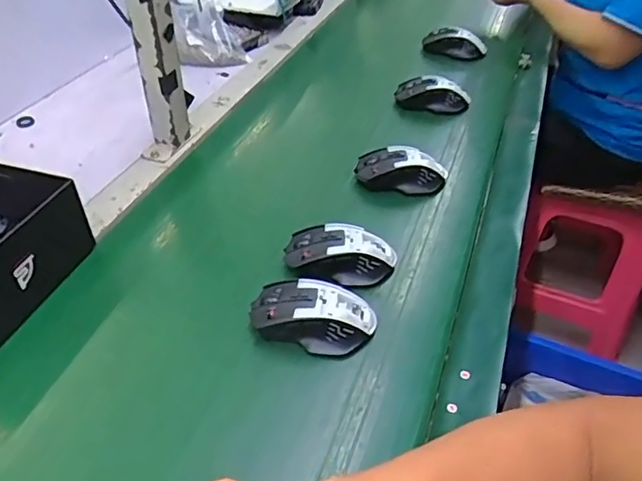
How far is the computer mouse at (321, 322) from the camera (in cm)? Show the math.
Edge pixels: (255, 298), (374, 334)
True size ~ 11.6 cm
Size in the image = sqrt((374 - 255)**2 + (334 - 298)**2) = 124 px
Focal length ~ 550 px
Distance = focal length * true size / size in the image = 550 * 11.6 / 124 = 51.5 cm
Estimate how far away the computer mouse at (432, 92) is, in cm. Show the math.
Edge pixels: (394, 92), (470, 102)
True size ~ 12.0 cm
Size in the image = sqrt((470 - 394)**2 + (102 - 92)**2) = 77 px
Distance = focal length * true size / size in the image = 550 * 12.0 / 77 = 85.7 cm
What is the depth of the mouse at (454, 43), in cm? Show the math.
Edge pixels: (424, 37), (487, 51)
True size ~ 12.0 cm
Size in the image = sqrt((487 - 424)**2 + (51 - 37)**2) = 65 px
Distance = focal length * true size / size in the image = 550 * 12.0 / 65 = 101.5 cm
